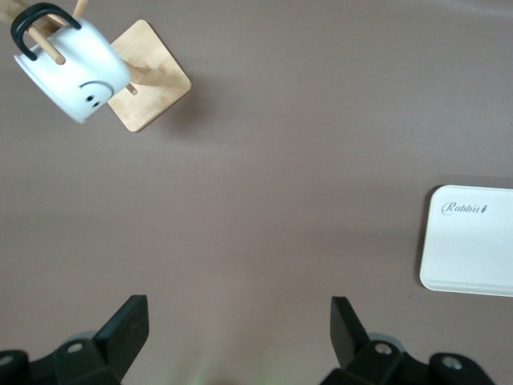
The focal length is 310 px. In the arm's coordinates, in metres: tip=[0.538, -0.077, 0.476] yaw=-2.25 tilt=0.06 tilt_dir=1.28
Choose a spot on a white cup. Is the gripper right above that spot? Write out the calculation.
White cup: pixel (93, 74)
Spot straight below the gripper: (268, 199)
Error right in the image ≈ -0.171 m
Error up in the image ≈ 0.175 m
Image right, in the arm's axes = (cos(yaw), sin(yaw)) = (cos(-2.25), sin(-2.25)) = (-0.628, -0.778)
Image up, in the arm's axes = (-sin(yaw), cos(yaw)) = (0.778, -0.628)
Move = error right · image right + error up · image up = -0.171 · (-0.628, -0.778) + 0.175 · (0.778, -0.628) = (0.244, 0.023) m
Goal = tip + move = (0.538, -0.077) + (0.244, 0.023) = (0.782, -0.054) m
Length of the move = √(0.244² + 0.023²) = 0.245 m
Lined up (within 0.02 m)? 0.245 ≥ 0.02, so no
